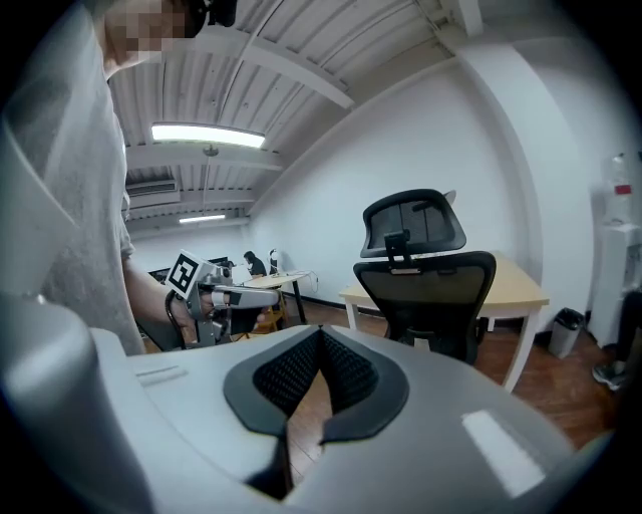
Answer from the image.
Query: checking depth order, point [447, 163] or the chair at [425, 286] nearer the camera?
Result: the chair at [425, 286]
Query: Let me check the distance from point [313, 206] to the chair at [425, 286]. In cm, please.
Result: 217.4 centimetres
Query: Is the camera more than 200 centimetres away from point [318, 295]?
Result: yes
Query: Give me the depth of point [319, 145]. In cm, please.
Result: 201.2 centimetres
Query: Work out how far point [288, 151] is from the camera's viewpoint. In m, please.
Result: 2.375 metres
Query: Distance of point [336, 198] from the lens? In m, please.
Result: 2.024 metres
